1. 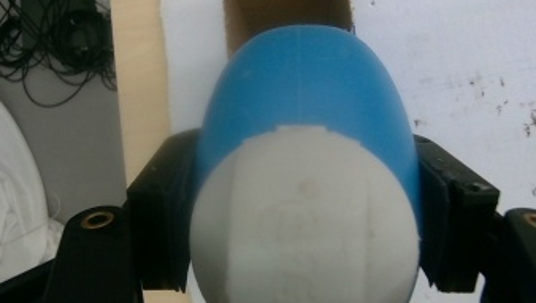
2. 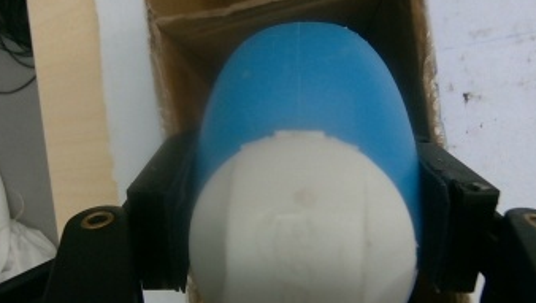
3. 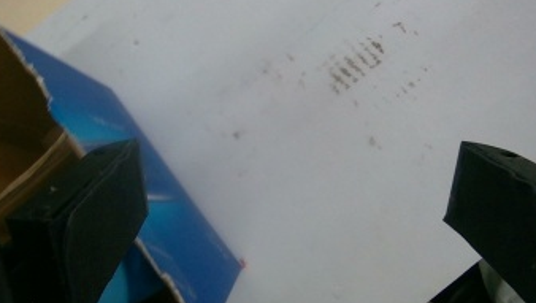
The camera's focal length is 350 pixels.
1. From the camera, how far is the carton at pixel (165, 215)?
28 cm
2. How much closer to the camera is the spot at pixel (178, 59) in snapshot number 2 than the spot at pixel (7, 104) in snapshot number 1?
112 cm
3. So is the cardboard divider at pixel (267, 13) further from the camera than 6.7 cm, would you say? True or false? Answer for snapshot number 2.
true
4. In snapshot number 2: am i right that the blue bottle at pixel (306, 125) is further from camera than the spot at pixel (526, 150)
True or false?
false
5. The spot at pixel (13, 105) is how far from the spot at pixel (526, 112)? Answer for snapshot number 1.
152 cm
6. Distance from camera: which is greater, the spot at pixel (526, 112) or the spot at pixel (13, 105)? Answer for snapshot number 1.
the spot at pixel (13, 105)
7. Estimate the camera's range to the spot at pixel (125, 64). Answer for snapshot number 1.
48 cm
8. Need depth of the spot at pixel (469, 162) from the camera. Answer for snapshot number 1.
39 cm
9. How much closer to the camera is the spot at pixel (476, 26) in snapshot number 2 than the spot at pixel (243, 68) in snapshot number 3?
11 cm
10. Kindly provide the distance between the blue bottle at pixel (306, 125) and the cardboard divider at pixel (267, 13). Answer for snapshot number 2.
8 cm
